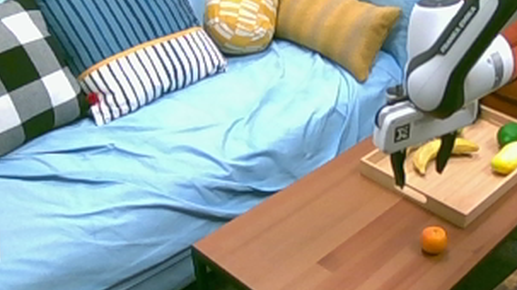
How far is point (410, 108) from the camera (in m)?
1.12
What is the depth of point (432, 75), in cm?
94.5
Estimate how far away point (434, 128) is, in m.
1.17
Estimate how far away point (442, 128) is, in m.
1.18
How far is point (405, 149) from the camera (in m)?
1.17
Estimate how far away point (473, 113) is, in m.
1.20
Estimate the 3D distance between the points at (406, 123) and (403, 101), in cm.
4.0
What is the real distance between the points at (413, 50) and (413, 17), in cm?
5.1
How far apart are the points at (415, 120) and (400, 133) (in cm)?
3.5
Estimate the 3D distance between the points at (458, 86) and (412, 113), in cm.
19.2
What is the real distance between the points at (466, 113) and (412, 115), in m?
0.12
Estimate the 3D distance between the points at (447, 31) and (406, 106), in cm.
23.5
